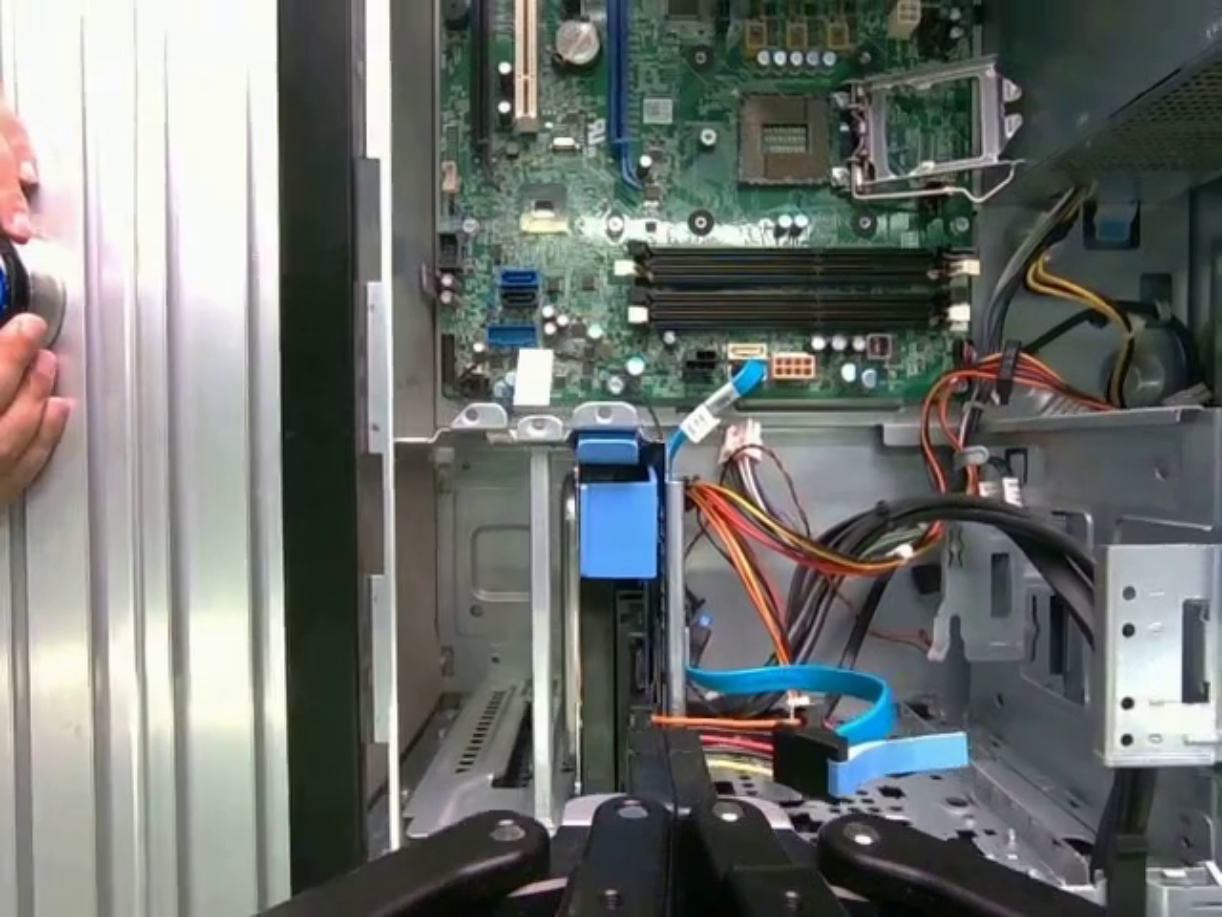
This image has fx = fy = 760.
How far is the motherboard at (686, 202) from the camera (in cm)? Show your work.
Actual size ≈ 24.3 cm
Edge pixels: (442, 202), (970, 202)
Apparent size = 970 - 442 = 528 px
Distance from the camera = focal length × actual size / apparent size = 760 × 24.3 / 528 = 35.0 cm
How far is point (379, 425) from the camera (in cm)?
19.8
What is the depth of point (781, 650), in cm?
29.3
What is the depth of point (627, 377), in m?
0.35
